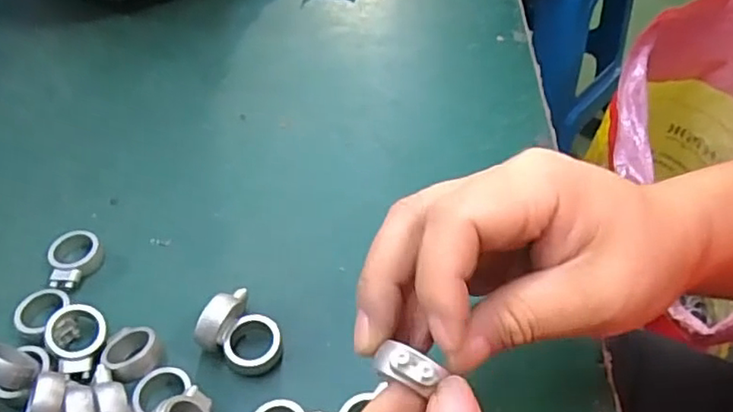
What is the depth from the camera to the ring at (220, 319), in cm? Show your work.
Opposite edges: (245, 288), (203, 348)
True size across the line of sight: about 3.4 cm
Size in pixels = sqrt((245 - 203)^2 + (348 - 288)^2) = 73 px
Focal length: about 610 px
Distance = focal length * true size / size in pixels = 610 * 3.4 / 73 = 28.4 cm
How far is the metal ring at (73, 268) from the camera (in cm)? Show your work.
Opposite edges: (74, 230), (74, 290)
True size across the line of sight: about 3.1 cm
Size in pixels = 290 - 230 = 60 px
Distance = focal length * true size / size in pixels = 610 * 3.1 / 60 = 31.5 cm
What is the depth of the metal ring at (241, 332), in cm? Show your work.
Opposite edges: (252, 313), (252, 376)
True size across the line of sight: about 2.9 cm
Size in pixels = 376 - 313 = 63 px
Distance = focal length * true size / size in pixels = 610 * 2.9 / 63 = 28.1 cm
